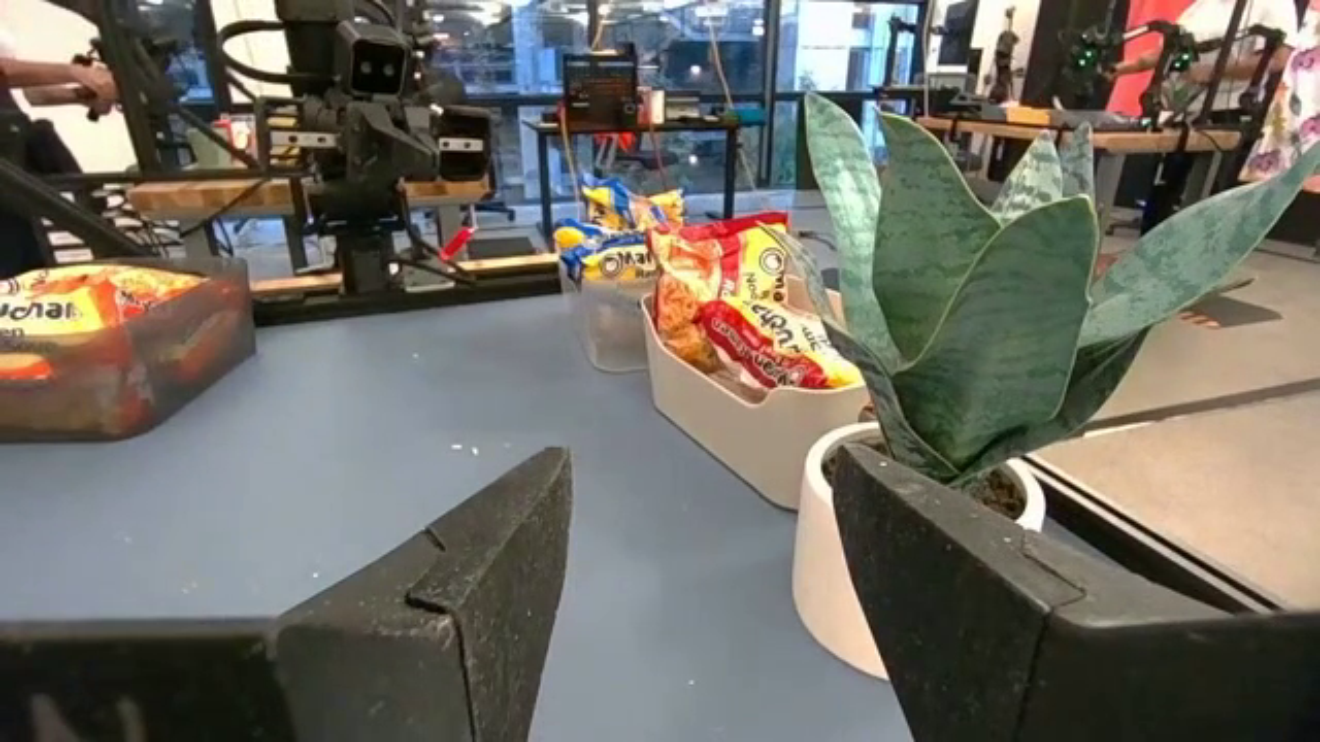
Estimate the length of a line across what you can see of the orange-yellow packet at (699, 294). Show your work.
Real size ~ 8.7 cm
Opposite edges: (654, 298), (783, 289)
Apparent size = sqrt((783 - 654)**2 + (298 - 289)**2) = 129 px
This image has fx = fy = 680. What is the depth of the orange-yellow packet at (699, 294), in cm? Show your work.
Depth = focal length * real size / apparent size = 680 * 8.7 / 129 = 45.9 cm
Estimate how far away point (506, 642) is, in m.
0.07
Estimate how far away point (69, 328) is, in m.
0.41
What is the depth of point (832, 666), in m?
0.27
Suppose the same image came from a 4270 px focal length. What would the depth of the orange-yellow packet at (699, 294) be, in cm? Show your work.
Depth = focal length * real size / apparent size = 4270 * 8.7 / 129 = 288.0 cm
